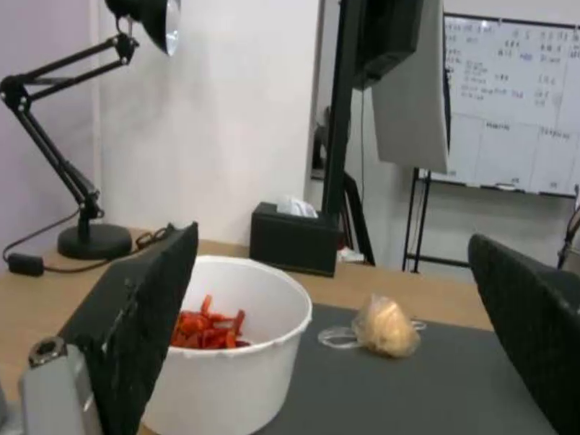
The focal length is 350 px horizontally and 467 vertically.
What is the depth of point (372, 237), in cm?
317.5
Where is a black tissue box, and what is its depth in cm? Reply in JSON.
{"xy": [287, 242], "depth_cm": 78.7}
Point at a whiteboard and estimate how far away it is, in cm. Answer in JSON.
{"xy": [544, 95], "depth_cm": 274.9}
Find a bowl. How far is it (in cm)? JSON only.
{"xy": [215, 397], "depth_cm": 33.4}
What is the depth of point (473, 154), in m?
2.88
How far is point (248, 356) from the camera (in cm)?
32.9
